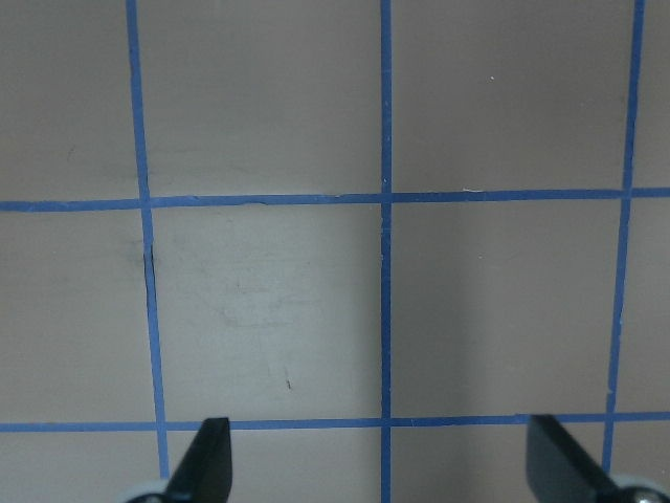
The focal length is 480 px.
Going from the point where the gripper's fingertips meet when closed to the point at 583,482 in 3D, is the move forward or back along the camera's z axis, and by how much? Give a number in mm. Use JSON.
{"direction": "back", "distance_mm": 49}

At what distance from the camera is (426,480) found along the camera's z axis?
52.7 cm

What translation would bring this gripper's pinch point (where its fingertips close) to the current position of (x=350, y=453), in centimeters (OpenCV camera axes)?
(0.0, 16.0, 36.2)

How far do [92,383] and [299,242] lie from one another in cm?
26.6

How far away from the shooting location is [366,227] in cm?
48.8

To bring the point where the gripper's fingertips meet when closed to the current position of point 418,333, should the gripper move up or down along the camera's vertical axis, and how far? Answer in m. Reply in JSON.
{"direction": "down", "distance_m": 0.028}

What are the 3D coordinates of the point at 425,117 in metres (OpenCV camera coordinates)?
(0.084, -0.130, 0.473)

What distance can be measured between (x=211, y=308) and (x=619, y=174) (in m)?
0.433

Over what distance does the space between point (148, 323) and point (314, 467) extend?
0.772 feet

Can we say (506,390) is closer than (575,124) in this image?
No

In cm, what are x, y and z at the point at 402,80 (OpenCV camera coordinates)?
(6.1, -16.5, 46.8)

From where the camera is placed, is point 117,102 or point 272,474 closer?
point 117,102

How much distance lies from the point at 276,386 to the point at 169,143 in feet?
0.888

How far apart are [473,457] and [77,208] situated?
1.601 feet

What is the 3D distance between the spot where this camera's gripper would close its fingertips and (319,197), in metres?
0.343

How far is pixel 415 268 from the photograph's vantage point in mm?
494

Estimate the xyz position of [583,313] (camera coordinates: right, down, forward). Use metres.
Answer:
(0.253, 0.065, 0.502)

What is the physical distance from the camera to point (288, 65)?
46.5 cm

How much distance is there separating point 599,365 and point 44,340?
0.582 m

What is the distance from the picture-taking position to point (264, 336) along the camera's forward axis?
0.503m

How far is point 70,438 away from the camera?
1.699 ft

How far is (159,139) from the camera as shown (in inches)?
18.67

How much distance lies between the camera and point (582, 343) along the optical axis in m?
0.507

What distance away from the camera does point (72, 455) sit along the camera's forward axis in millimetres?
521

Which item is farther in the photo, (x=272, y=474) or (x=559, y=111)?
(x=272, y=474)
